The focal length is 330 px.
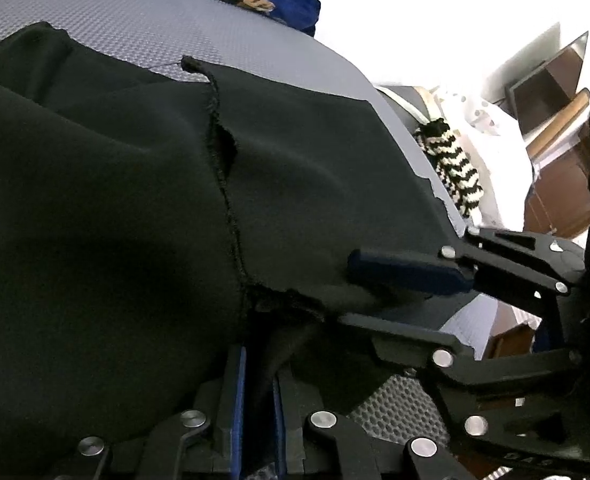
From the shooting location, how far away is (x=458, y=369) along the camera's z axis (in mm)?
86

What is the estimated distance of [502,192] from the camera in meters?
0.976

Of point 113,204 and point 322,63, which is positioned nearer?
point 113,204

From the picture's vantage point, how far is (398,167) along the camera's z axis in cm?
25.2

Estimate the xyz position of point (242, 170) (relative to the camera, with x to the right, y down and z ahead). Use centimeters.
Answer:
(-2.4, -3.2, 14.8)

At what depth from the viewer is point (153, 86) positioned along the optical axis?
0.143 metres

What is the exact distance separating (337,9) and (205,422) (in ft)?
2.359

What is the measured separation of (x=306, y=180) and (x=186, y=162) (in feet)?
0.238

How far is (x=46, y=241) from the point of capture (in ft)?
0.262

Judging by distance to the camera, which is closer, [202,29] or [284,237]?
[284,237]

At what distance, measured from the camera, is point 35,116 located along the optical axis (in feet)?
0.270

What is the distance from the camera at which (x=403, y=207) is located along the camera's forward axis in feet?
0.736

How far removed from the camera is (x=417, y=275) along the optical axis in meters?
0.132

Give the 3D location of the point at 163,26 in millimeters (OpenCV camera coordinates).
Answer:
(-108, -192, 228)

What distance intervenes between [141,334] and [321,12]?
672 millimetres

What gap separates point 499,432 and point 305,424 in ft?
0.181

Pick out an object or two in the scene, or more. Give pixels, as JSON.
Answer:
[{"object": "grey mesh bed", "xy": [125, 18]}]

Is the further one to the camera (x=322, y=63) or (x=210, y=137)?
(x=322, y=63)
